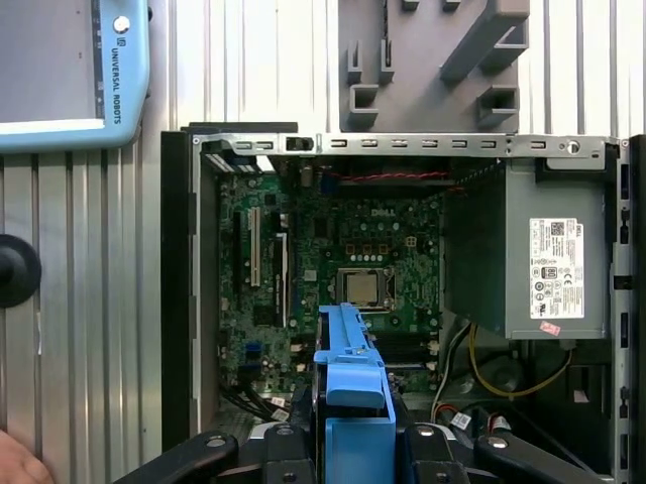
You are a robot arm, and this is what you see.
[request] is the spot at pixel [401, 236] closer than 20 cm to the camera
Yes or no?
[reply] No.
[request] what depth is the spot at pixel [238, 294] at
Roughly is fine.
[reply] 44 cm.
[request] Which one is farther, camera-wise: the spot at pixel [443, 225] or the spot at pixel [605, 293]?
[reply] The spot at pixel [443, 225].
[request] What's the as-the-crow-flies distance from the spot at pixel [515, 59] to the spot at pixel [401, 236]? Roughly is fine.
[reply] 25 cm.
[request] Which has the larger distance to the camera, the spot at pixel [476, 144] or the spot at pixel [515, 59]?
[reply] The spot at pixel [515, 59].
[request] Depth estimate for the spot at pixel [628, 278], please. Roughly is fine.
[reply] 30 cm.
